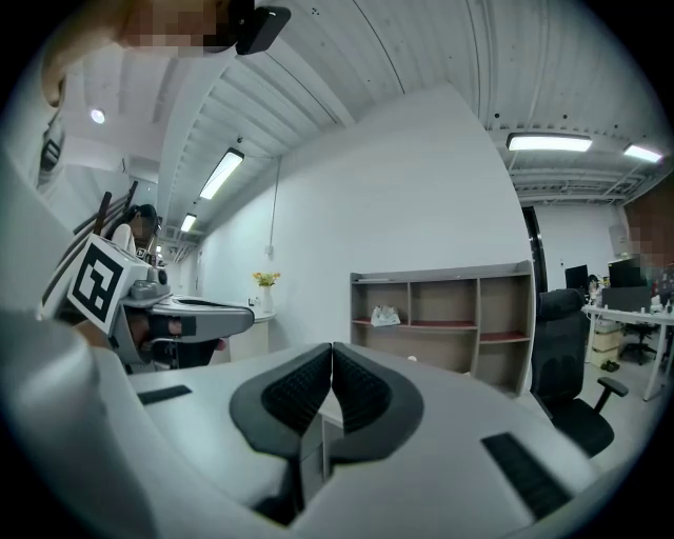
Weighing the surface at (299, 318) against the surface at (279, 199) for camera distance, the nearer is the surface at (299, 318).
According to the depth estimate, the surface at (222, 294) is two hundred thirty-two centimetres from the camera.
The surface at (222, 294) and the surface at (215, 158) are two hundred eight centimetres apart.
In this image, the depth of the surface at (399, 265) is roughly eighty-five centimetres.
